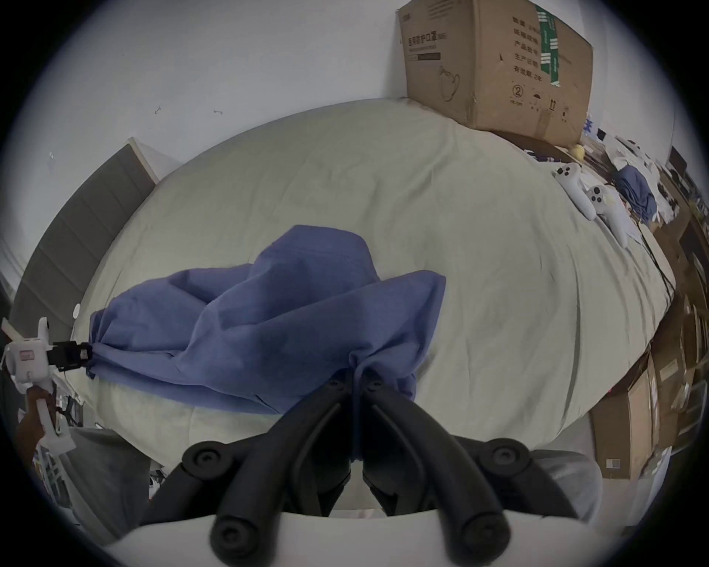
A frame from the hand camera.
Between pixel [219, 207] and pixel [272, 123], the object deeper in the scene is pixel [272, 123].
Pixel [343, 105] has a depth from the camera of 27 inches.
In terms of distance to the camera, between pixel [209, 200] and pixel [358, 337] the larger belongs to pixel [209, 200].
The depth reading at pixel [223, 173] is 17 inches.
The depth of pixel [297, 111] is 30 inches.
